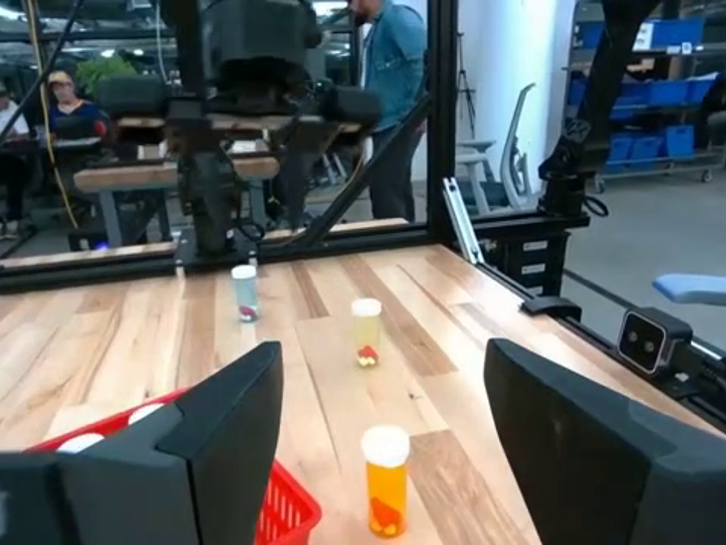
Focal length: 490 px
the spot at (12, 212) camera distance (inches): 145.5
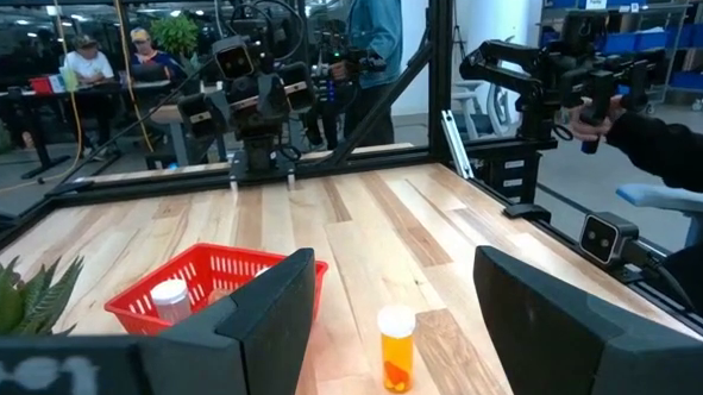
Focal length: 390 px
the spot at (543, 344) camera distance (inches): 2.8
